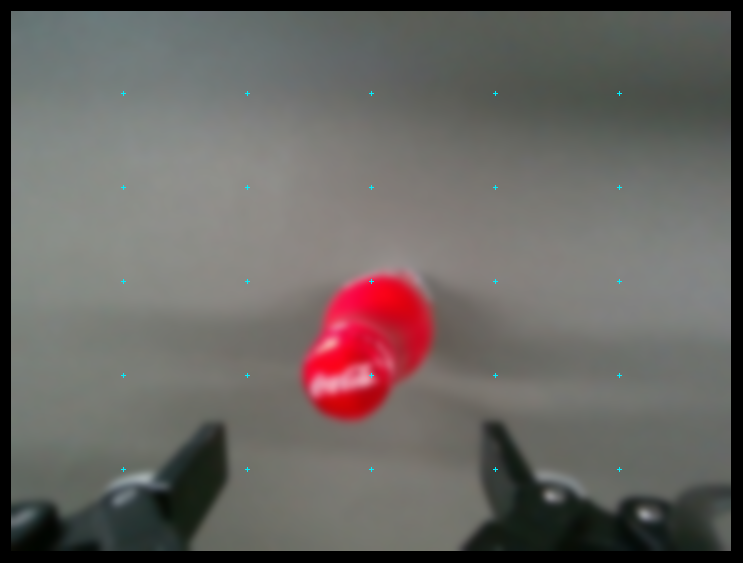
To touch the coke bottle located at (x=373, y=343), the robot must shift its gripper 0.4 in to the right, 1.4 in up and 0.7 in back.
